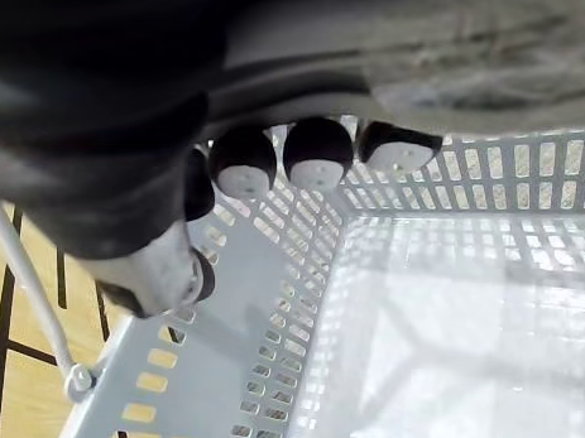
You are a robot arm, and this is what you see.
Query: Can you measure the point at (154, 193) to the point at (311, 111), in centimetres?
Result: ~4.0 centimetres
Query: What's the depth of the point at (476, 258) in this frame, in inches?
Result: ~12.7 inches
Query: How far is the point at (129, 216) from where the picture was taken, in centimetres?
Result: ~6.5 centimetres
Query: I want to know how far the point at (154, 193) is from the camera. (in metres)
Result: ~0.065 metres
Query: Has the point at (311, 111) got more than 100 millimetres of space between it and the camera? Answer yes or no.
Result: No
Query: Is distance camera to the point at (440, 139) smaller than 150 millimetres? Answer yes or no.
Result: Yes
